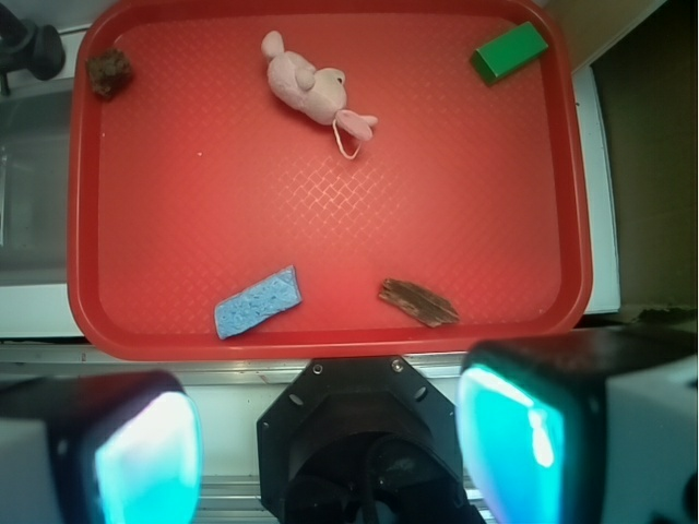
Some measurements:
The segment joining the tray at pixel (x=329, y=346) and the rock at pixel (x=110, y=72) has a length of 28.4 cm.
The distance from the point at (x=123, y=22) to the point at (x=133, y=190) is 15.2 cm.
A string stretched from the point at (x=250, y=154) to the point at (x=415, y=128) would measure 13.8 cm.
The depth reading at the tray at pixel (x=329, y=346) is 26.5 cm.
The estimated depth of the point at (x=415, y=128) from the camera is 29.6 cm.
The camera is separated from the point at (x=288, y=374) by 28.2 cm.
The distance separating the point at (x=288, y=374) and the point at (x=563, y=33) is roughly 37.0 cm.
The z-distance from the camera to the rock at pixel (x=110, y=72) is 28.0 cm.
